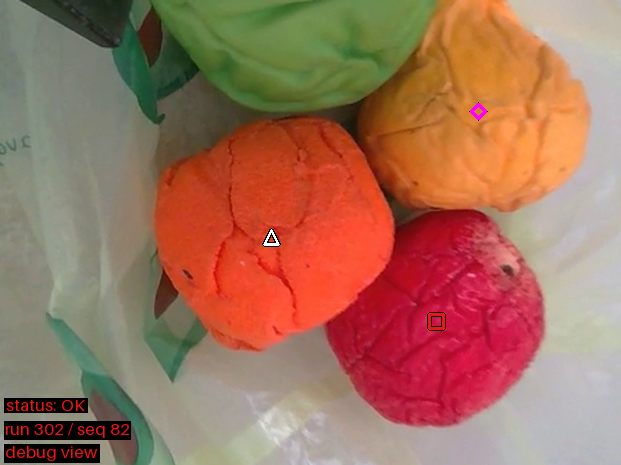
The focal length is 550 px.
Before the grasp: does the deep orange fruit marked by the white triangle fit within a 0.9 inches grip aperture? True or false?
False

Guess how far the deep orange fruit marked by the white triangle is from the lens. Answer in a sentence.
The deep orange fruit marked by the white triangle is at a depth of 4.9 inches.

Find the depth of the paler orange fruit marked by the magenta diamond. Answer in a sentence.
The z-distance from the camera to the paler orange fruit marked by the magenta diamond is 5.6 inches.

